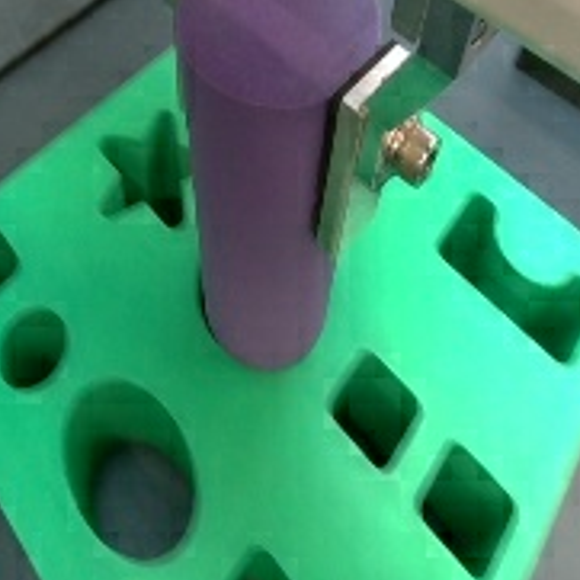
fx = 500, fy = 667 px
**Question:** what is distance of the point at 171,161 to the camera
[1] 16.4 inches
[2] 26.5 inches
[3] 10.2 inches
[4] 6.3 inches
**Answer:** 3

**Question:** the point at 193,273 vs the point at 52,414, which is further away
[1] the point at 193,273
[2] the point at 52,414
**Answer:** 1

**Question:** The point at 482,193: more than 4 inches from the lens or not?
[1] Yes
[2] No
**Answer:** 1

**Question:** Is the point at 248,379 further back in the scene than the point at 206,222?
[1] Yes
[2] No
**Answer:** 1

